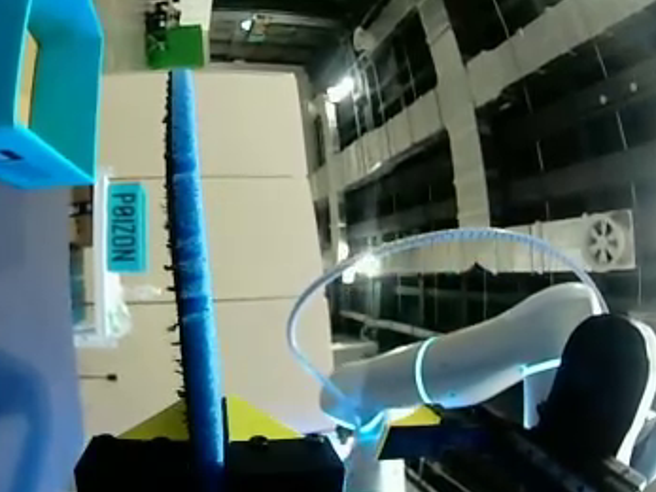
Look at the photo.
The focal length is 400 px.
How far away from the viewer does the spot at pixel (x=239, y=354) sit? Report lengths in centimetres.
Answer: Around 217.5 cm
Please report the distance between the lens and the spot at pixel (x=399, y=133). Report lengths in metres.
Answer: Around 6.569 m
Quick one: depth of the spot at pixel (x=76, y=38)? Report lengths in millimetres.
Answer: Around 564 mm
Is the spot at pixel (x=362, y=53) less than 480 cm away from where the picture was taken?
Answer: No
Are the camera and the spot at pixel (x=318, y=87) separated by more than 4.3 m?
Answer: Yes
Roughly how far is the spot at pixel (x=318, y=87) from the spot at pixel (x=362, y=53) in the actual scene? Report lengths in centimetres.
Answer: Around 117.7 cm
